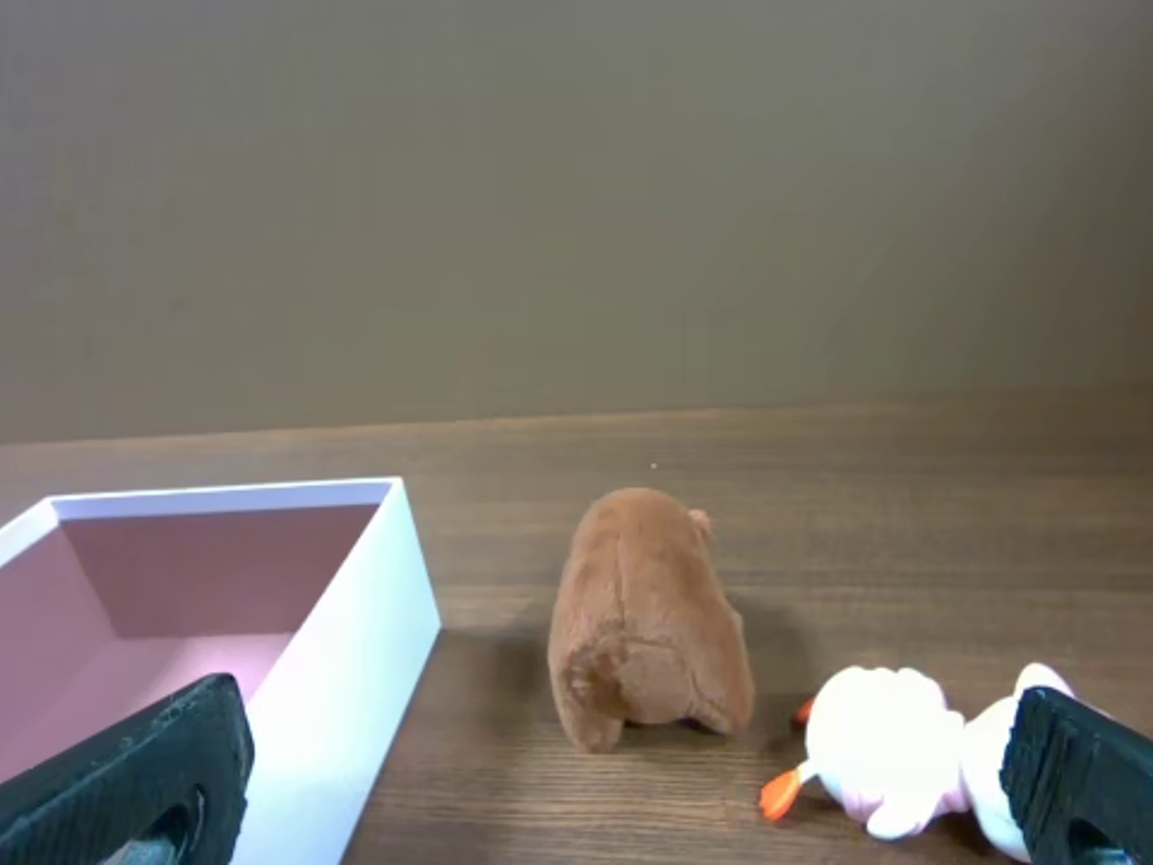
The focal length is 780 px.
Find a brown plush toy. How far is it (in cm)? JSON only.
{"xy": [644, 647], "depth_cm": 29.9}
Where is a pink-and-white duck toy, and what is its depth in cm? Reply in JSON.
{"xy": [901, 760], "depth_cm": 26.4}
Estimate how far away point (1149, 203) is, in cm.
53.8
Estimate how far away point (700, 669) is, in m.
0.306
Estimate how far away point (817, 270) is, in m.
0.580
